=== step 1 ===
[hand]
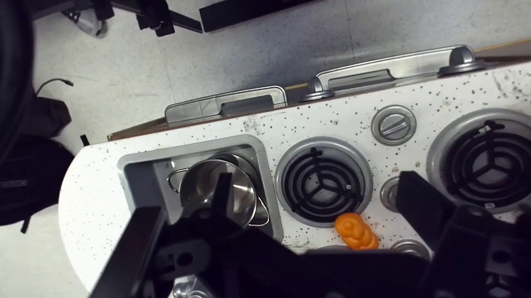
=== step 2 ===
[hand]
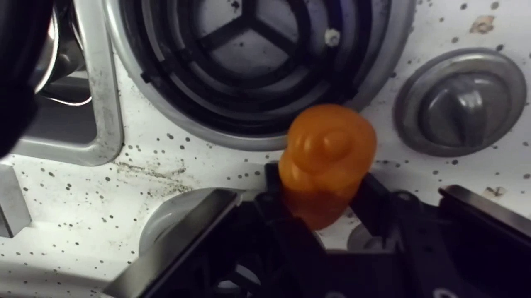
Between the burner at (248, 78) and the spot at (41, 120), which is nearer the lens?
the burner at (248, 78)
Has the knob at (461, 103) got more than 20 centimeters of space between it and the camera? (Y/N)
N
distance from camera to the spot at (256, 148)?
16.6 centimeters
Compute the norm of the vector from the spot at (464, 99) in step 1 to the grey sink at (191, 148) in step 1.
37.7 centimeters
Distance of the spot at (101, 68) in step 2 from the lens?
16.3 centimeters
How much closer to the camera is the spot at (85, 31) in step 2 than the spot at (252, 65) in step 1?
86.8 centimeters
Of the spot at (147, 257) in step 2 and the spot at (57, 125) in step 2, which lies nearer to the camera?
the spot at (147, 257) in step 2
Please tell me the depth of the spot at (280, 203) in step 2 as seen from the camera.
12.1 centimeters
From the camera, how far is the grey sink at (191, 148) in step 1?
47.2 centimeters
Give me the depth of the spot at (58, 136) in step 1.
123.2 centimeters
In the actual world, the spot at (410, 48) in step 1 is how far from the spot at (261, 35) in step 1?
45.9 centimeters
